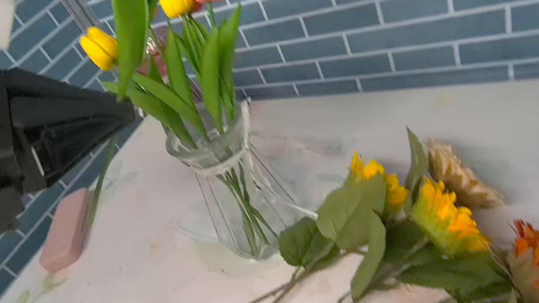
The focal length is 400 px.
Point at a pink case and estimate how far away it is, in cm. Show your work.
Location: (64, 230)
Edge pixels: (53, 273), (86, 187)
Apparent size = √((86 − 53)² + (273 − 187)²) = 92 px
Actual size ≈ 15.9 cm
Distance = focal length × actual size ÷ apparent size = 400 × 15.9 ÷ 92 = 69.1 cm
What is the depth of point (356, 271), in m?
0.436
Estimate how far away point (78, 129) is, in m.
0.263
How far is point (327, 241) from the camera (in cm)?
46.1
